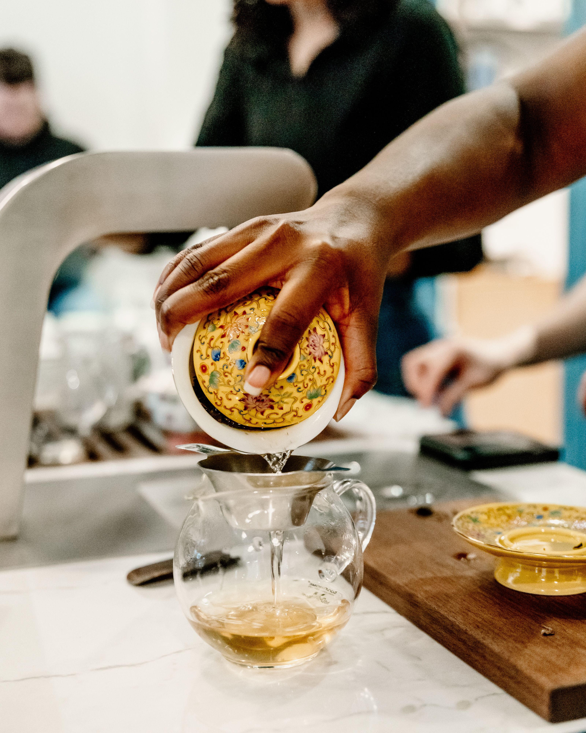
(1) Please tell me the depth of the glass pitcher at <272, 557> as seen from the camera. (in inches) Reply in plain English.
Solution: In camera coordinates, the glass pitcher at <272, 557> has a depth of 25.4 inches.
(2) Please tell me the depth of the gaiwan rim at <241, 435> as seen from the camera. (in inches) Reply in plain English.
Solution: In camera coordinates, the gaiwan rim at <241, 435> has a depth of 25.7 inches.
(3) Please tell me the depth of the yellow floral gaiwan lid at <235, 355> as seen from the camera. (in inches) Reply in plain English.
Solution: In camera coordinates, the yellow floral gaiwan lid at <235, 355> has a depth of 24.8 inches.
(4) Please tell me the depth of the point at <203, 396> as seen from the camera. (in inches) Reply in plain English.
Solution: In camera coordinates, the point at <203, 396> has a depth of 25.8 inches.
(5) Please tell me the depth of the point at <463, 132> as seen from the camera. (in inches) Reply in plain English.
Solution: In camera coordinates, the point at <463, 132> has a depth of 32.4 inches.
